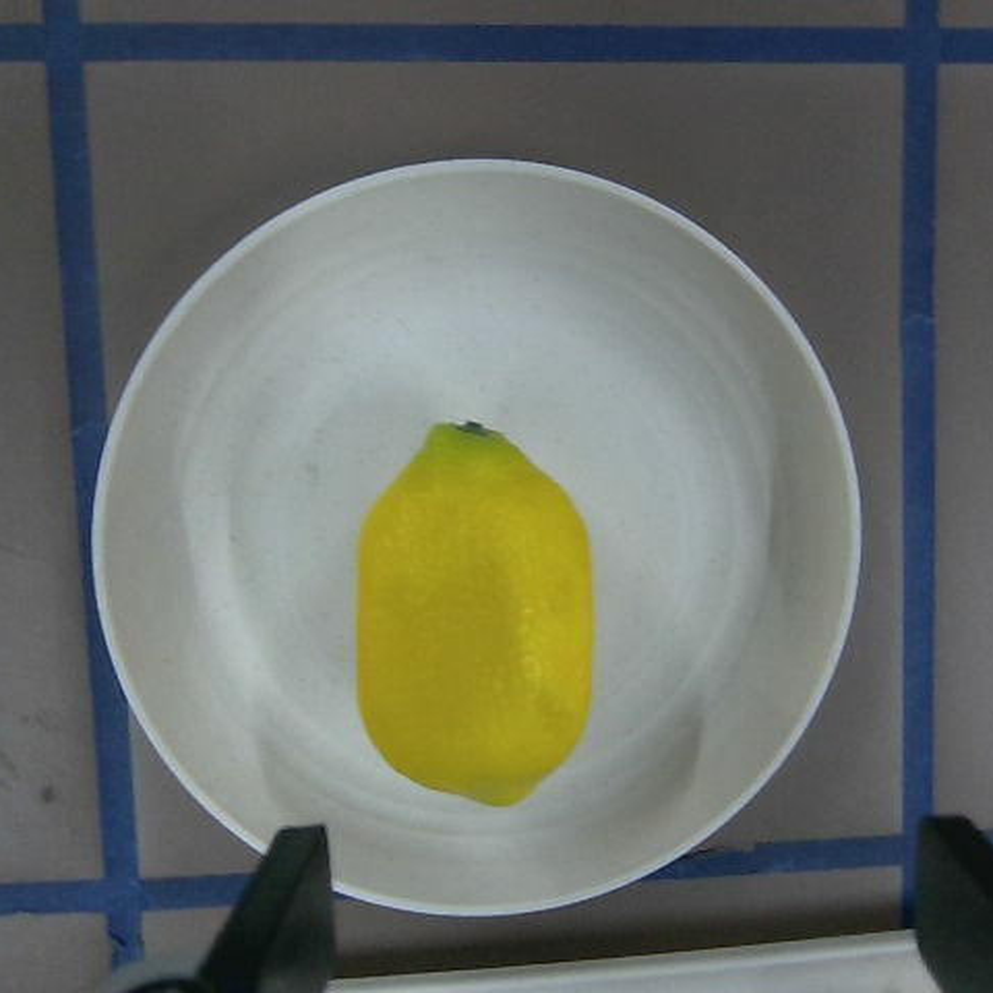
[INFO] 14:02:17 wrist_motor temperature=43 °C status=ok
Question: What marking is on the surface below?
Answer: A grid of blue tape lines

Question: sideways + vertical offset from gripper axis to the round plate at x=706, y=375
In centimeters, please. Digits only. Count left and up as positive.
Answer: [-3.2, +7.9]

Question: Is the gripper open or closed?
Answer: The gripper is open.

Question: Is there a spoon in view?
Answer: No, there's no spoon.

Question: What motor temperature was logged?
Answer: The logged wrist motor temperature was 43 °C.

